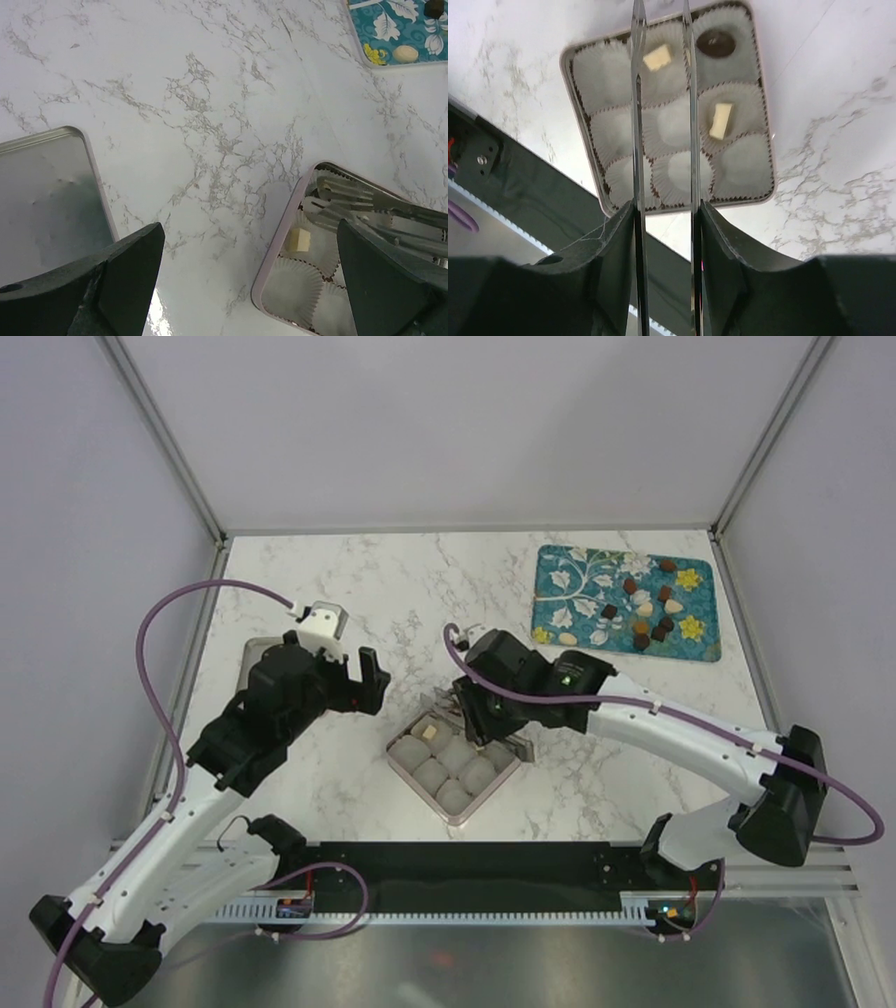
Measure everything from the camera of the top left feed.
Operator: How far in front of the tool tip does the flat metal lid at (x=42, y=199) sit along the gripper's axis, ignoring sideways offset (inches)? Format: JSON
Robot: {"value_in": 5.4}
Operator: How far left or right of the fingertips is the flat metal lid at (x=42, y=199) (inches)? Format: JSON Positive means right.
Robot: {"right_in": -9.4}
